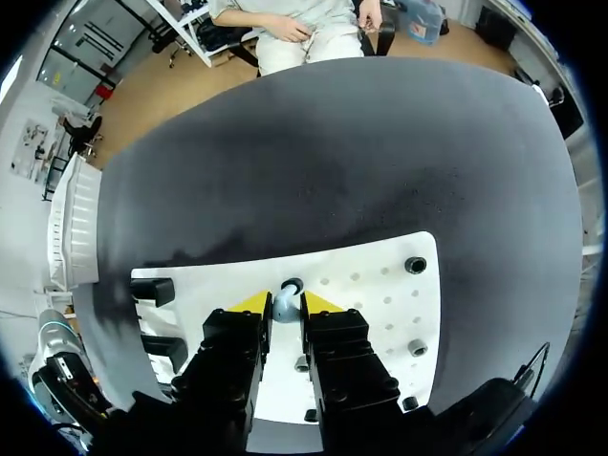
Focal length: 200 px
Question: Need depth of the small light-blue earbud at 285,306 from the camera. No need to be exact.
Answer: 10 cm

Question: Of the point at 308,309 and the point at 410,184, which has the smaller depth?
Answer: the point at 308,309

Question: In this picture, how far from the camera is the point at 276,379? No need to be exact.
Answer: 13 cm

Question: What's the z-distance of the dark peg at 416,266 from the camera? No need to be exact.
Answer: 11 cm

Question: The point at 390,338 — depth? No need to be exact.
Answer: 12 cm

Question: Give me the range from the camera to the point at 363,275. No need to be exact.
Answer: 12 cm

